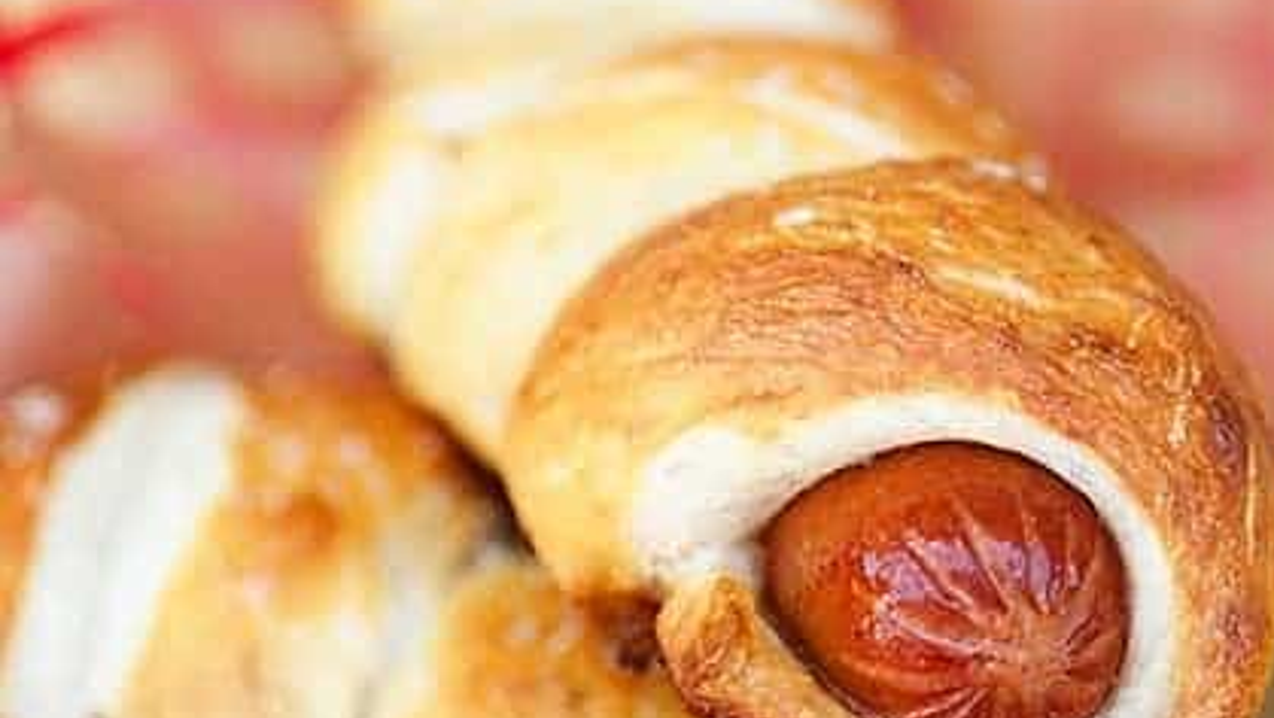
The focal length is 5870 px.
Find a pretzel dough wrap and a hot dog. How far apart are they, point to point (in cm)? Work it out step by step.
Pretzel dough wrap: pixel (880, 378), depth ≈ 39.4 cm
Hot dog: pixel (956, 597), depth ≈ 38.6 cm
Offset across the image ≈ 1.5 cm
Depth offset = 39.4 − 38.6 = 0.8 cm
Distance = √(offset across the image² + depth offset²) = √(1.5² + 0.8²) = 1.7 cm
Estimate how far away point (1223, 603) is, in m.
0.395
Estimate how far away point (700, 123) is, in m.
0.436
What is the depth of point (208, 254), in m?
0.500
